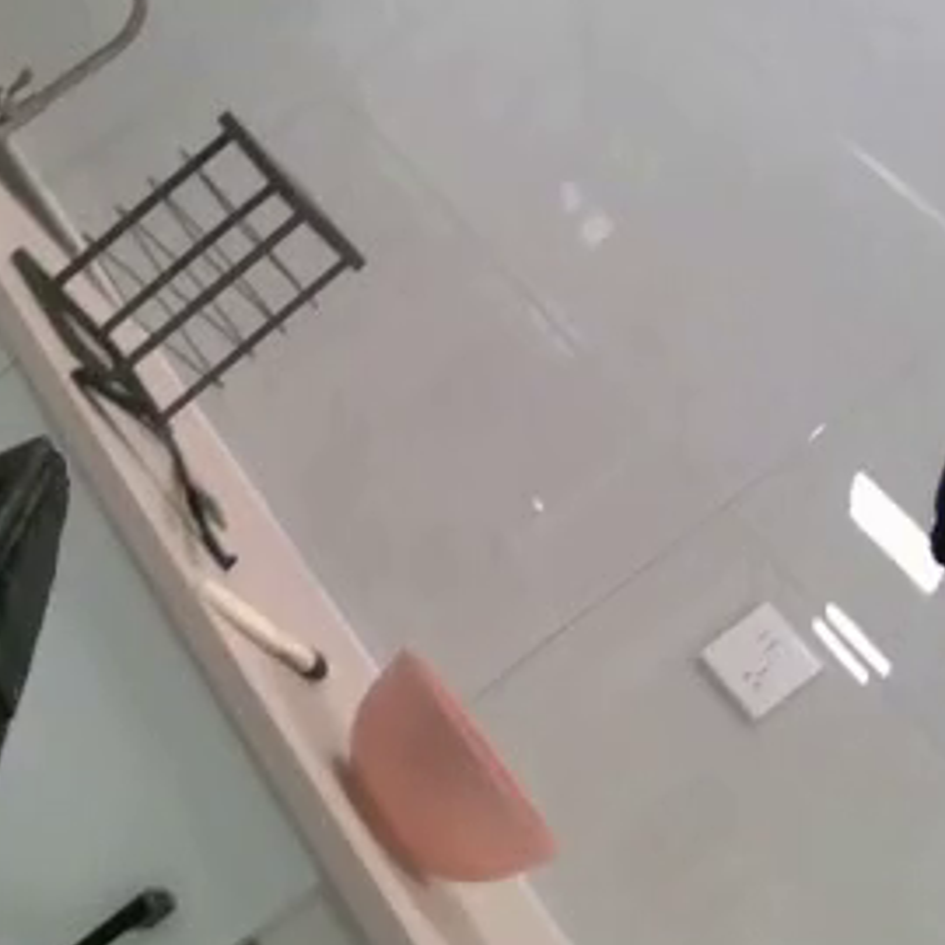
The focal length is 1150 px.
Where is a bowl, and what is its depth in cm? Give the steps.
Position in the image: (446, 806)
Opposite edges: (365, 695), (495, 877)
Size in pixels = sqrt((495 - 365)**2 + (877 - 695)**2) = 224 px
True size ~ 11.8 cm
Distance from the camera = focal length * true size / size in pixels = 1150 * 11.8 / 224 = 60.6 cm
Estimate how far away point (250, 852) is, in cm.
57.1
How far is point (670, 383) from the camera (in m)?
1.261
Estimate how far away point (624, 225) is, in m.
1.352
